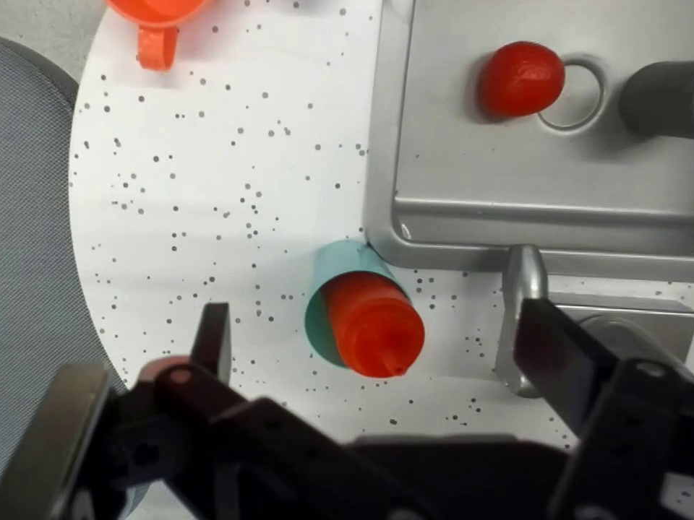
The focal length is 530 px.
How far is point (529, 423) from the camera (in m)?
0.31
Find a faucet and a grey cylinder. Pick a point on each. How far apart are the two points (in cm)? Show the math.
Faucet: at (525, 286), depth ≈ 25.5 cm
Grey cylinder: at (682, 96), depth ≈ 26.7 cm
Offset across the image ≈ 12.7 cm
Depth offset = 26.7 - 25.5 = 1.2 cm
Total distance = √(offset across the image² + depth offset²) = √(12.7² + 1.2²) = 12.8 cm
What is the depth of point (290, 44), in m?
0.26
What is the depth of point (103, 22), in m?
0.27
